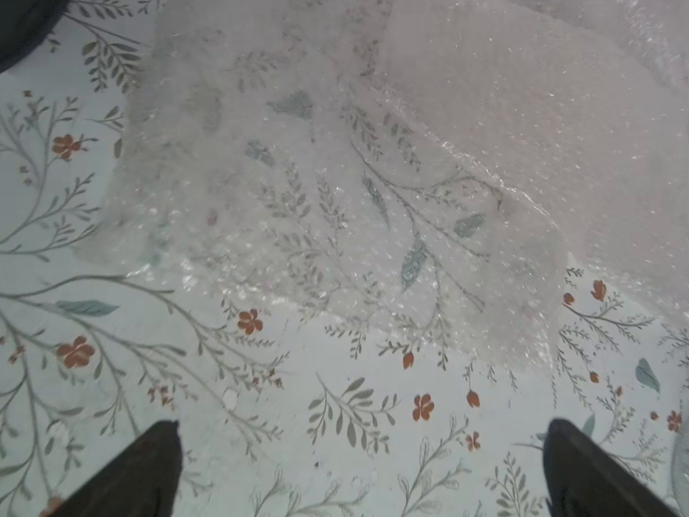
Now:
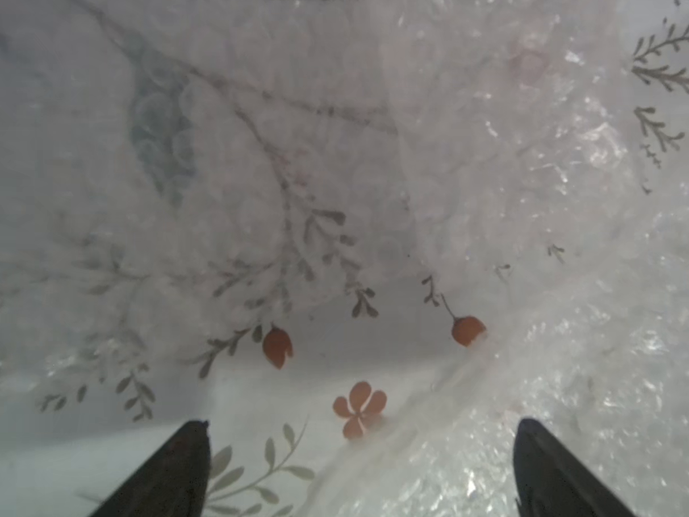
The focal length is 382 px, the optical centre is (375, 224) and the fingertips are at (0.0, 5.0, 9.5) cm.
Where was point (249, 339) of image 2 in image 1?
[406, 351]
